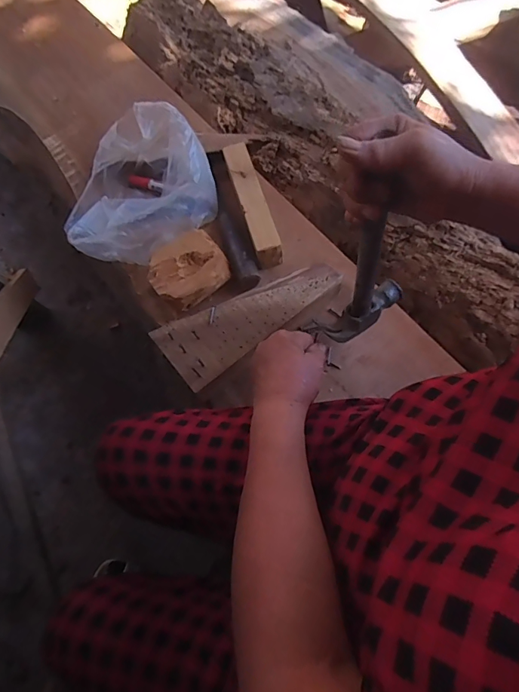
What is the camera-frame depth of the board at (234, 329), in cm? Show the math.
Opposite edges: (170, 364), (324, 265)
Physical size across the view ~ 23.3 cm
Apparent size = sqrt((324 - 170)**2 + (364 - 265)**2) = 183 px
Focal length ~ 430 px
Depth = focal length * physical size / apparent size = 430 * 23.3 / 183 = 54.7 cm
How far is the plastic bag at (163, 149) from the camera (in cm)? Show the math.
Opposite edges: (141, 101), (141, 265)
Physical size across the view ~ 23.3 cm
Apparent size = 265 - 101 = 164 px
Depth = focal length * physical size / apparent size = 430 * 23.3 / 164 = 61.1 cm
